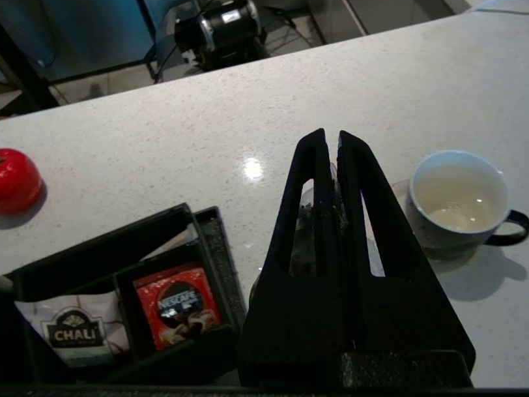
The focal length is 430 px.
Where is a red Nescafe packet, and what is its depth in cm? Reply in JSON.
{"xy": [180, 306], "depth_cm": 40.4}
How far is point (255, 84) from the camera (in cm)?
61.9
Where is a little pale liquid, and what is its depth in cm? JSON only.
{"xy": [454, 199], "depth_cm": 40.8}
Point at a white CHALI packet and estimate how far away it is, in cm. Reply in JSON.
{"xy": [74, 332], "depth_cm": 37.7}
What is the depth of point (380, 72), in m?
0.613
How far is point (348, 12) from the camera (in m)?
1.412
